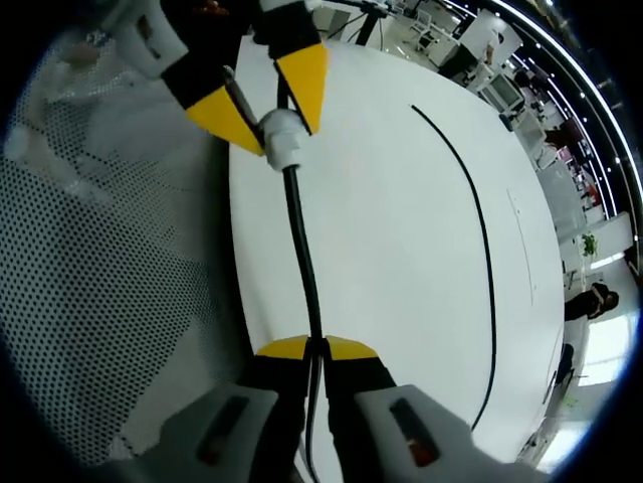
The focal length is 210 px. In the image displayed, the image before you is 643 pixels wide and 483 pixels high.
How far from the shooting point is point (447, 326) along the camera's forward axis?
0.216m

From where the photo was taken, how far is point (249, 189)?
193 millimetres

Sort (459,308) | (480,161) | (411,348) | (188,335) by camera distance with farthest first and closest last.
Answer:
(480,161)
(459,308)
(411,348)
(188,335)

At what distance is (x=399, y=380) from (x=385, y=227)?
170mm

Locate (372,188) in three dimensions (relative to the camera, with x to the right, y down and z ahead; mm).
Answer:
(56, -63, 231)

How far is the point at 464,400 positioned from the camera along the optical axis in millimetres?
199

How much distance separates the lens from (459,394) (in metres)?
0.199

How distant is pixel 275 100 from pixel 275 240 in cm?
19.4

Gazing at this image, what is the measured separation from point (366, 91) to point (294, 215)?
32.0 centimetres

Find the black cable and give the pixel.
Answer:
[300, 253]

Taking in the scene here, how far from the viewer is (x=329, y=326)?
18.2cm

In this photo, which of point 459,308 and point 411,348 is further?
point 459,308

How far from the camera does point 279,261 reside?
18.5 cm

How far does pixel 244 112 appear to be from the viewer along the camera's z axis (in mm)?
77

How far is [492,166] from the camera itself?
14.08 inches

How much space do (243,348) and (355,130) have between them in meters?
0.282

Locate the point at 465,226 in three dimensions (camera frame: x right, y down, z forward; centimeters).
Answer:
(21.3, -2.6, 26.5)

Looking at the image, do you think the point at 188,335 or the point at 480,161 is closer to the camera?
the point at 188,335
